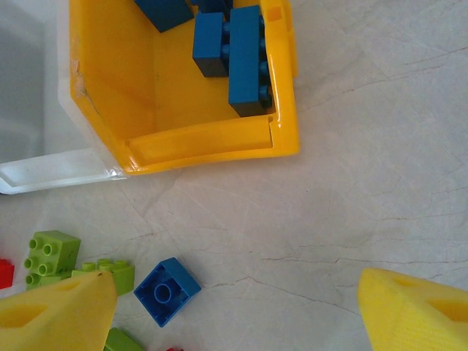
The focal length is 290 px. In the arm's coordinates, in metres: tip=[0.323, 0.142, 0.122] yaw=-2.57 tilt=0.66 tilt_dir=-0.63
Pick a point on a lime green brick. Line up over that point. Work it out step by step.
Lime green brick: pixel (54, 248)
Where the gripper would land: (278, 249)
Gap right in the image ≈ -0.174 m
Gap up in the image ≈ -0.001 m
Image right, in the arm's axes = (cos(yaw), sin(yaw)) = (cos(-2.57), sin(-2.57)) = (-0.841, -0.541)
Image up, in the arm's axes = (-sin(yaw), cos(yaw)) = (0.541, -0.841)
Move = gap right * image right + gap up * image up = -0.174 * (-0.841, -0.541) + (-0.001) * (0.541, -0.841) = (0.146, 0.095) m
Goal = tip + move = (0.323, 0.142) + (0.146, 0.095) = (0.469, 0.237) m
Distance to move = sqrt(0.146^2 + 0.095^2) = 0.174 m
Lined up to begin with (within 0.02 m)? 0.174 >= 0.02, so no
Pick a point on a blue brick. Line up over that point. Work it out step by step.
Blue brick: pixel (170, 287)
Where the gripper would land: (278, 249)
Gap right in the image ≈ -0.071 m
Gap up in the image ≈ -0.024 m
Image right, in the arm's axes = (cos(yaw), sin(yaw)) = (cos(-2.57), sin(-2.57)) = (-0.841, -0.541)
Image up, in the arm's axes = (-sin(yaw), cos(yaw)) = (0.541, -0.841)
Move = gap right * image right + gap up * image up = -0.071 * (-0.841, -0.541) + (-0.024) * (0.541, -0.841) = (0.047, 0.059) m
Goal = tip + move = (0.323, 0.142) + (0.047, 0.059) = (0.370, 0.201) m
Distance to move = sqrt(0.047^2 + 0.059^2) = 0.075 m
Lined up to begin with (within 0.02 m)? 0.075 >= 0.02, so no
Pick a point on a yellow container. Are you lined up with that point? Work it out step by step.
Yellow container: pixel (163, 117)
Where the gripper would land: (278, 249)
Gap right in the image ≈ -0.086 m
Gap up in the image ≈ 0.102 m
Image right, in the arm's axes = (cos(yaw), sin(yaw)) = (cos(-2.57), sin(-2.57)) = (-0.841, -0.541)
Image up, in the arm's axes = (-sin(yaw), cos(yaw)) = (0.541, -0.841)
Move = gap right * image right + gap up * image up = -0.086 * (-0.841, -0.541) + 0.102 * (0.541, -0.841) = (0.128, -0.039) m
Goal = tip + move = (0.323, 0.142) + (0.128, -0.039) = (0.451, 0.103) m
Distance to move = sqrt(0.128^2 + (-0.039)^2) = 0.134 m
Lined up (within 0.02 m)? 0.134 >= 0.02, so no
